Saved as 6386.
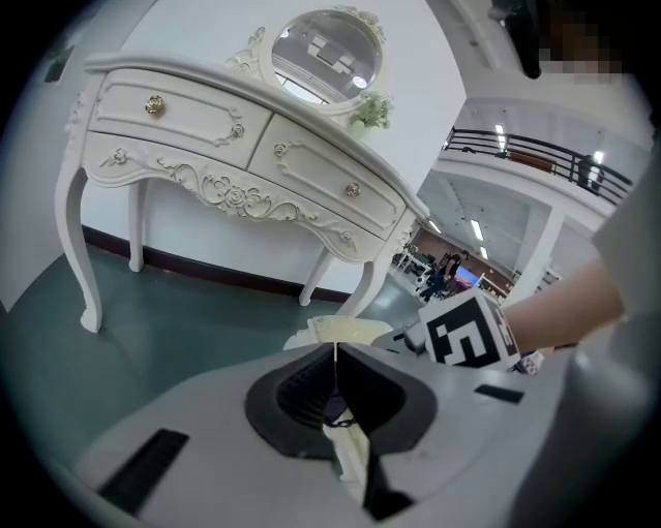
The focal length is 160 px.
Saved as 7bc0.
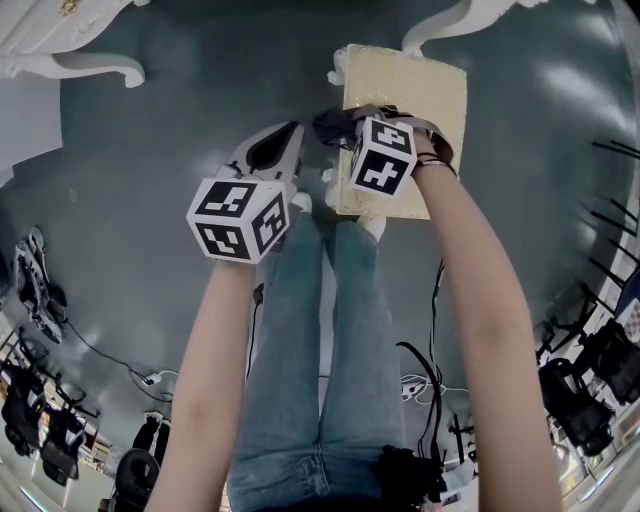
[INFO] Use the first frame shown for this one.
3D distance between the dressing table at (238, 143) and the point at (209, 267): 27.8 inches.
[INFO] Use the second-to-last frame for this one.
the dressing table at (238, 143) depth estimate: 8.4 inches.
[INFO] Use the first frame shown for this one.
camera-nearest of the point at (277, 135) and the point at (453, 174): The point at (277, 135).
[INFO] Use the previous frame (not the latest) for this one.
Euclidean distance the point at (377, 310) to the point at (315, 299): 31.8 inches.
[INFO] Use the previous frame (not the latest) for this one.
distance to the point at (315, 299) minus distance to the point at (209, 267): 15.9 inches.
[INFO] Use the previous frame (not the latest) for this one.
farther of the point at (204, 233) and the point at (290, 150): The point at (204, 233).
